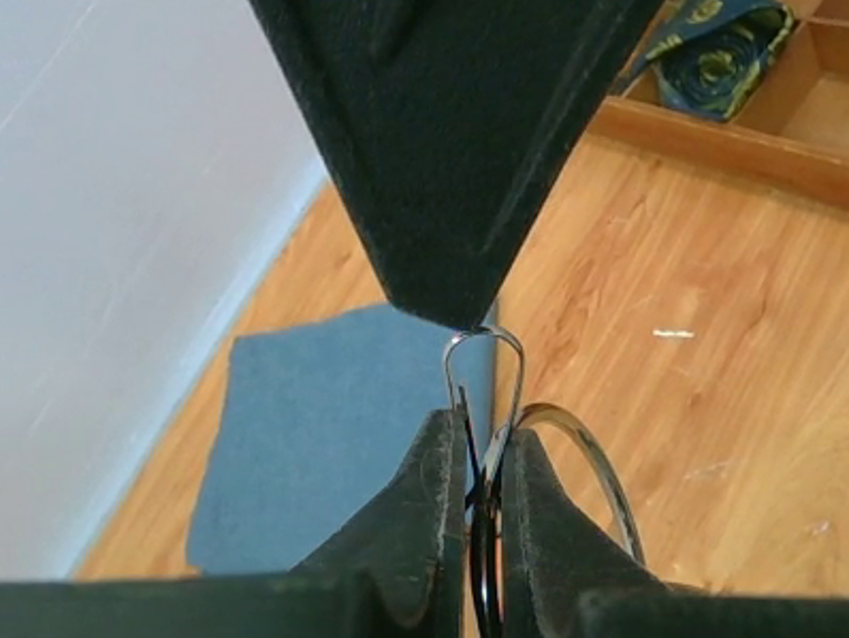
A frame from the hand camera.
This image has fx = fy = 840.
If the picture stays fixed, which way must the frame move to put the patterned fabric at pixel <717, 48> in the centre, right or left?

Right.

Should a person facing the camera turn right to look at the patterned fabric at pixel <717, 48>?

No.

